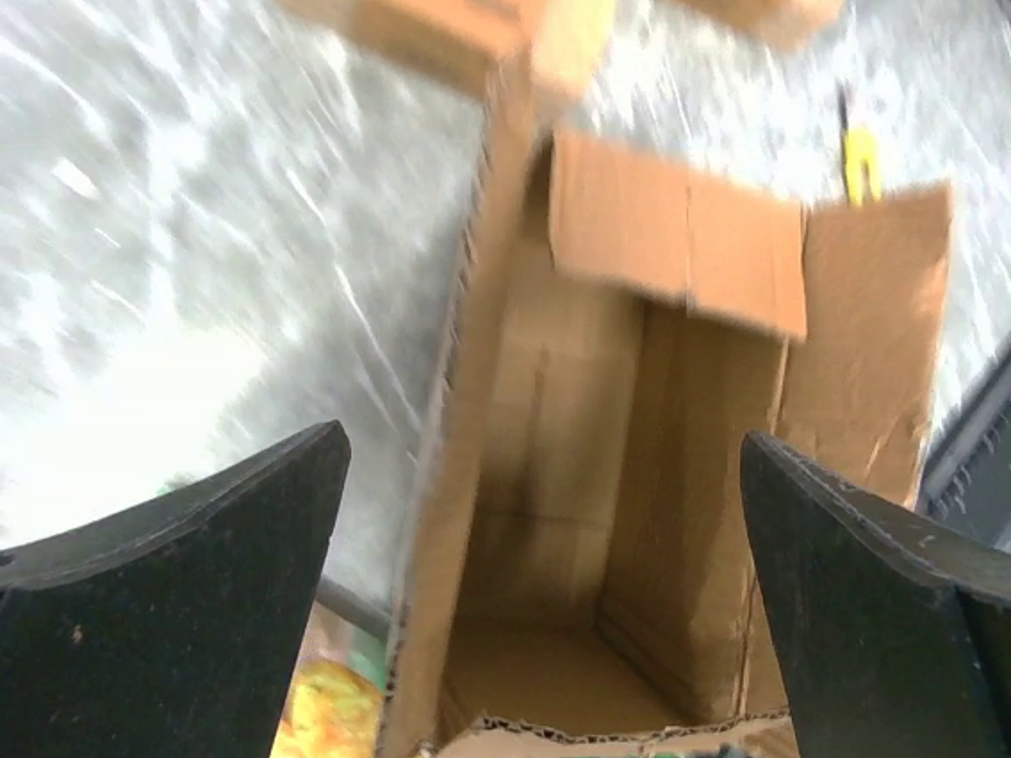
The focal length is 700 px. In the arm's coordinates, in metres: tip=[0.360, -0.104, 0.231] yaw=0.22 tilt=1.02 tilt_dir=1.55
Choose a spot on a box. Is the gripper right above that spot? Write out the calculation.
Box: pixel (576, 346)
Where the gripper would land: (409, 431)
Error right in the picture ≈ 0.084 m
Error up in the picture ≈ 0.045 m
Picture right, in the arm's axes = (cos(yaw), sin(yaw)) = (cos(0.22), sin(0.22)) = (0.976, 0.218)
Picture up, in the arm's axes = (-sin(yaw), cos(yaw)) = (-0.218, 0.976)
Move = error right × picture right + error up × picture up = 0.084 × (0.976, 0.218) + 0.045 × (-0.218, 0.976) = (0.072, 0.062) m
New position = tip + move = (0.360, -0.104) + (0.072, 0.062) = (0.432, -0.042) m
Distance to move = √(0.072² + 0.062²) = 0.095 m
Lined up (within 0.02 m)? 0.095 ≥ 0.02, so no
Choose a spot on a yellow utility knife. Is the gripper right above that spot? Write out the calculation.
Yellow utility knife: pixel (862, 150)
Where the gripper would land: (409, 431)
Error right in the picture ≈ 0.289 m
Error up in the picture ≈ 0.187 m
Picture right, in the arm's axes = (cos(yaw), sin(yaw)) = (cos(0.22), sin(0.22)) = (0.976, 0.218)
Picture up, in the arm's axes = (-sin(yaw), cos(yaw)) = (-0.218, 0.976)
Move = error right × picture right + error up × picture up = 0.289 × (0.976, 0.218) + 0.187 × (-0.218, 0.976) = (0.241, 0.246) m
New position = tip + move = (0.360, -0.104) + (0.241, 0.246) = (0.601, 0.142) m
Distance to move = √(0.241² + 0.246²) = 0.344 m
Lined up (within 0.02 m)? 0.344 ≥ 0.02, so no
